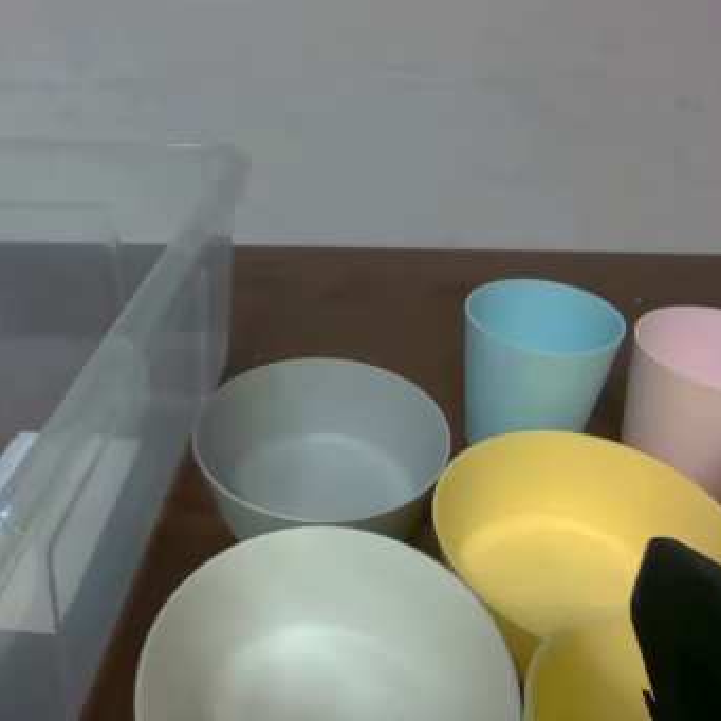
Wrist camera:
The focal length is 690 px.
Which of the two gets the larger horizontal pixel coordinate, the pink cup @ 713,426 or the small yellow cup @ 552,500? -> The pink cup
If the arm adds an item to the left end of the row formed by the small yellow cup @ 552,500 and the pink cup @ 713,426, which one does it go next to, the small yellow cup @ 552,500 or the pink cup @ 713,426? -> The small yellow cup
